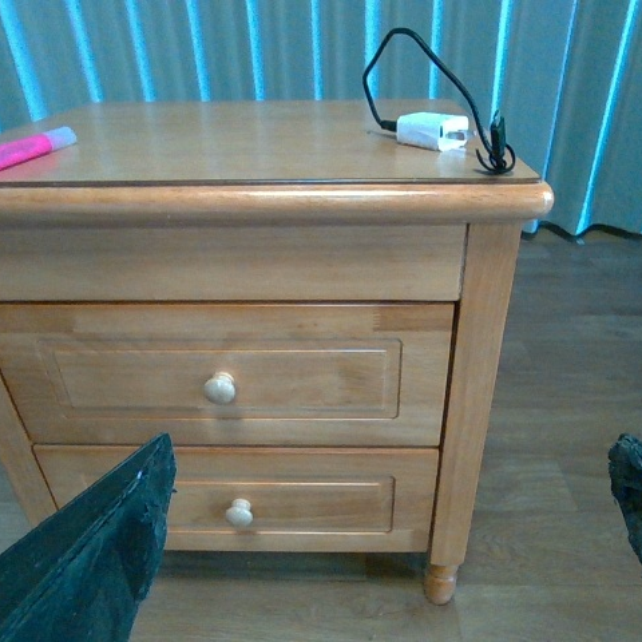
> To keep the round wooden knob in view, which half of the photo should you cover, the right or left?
Right.
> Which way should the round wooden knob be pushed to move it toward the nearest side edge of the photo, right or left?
Left.
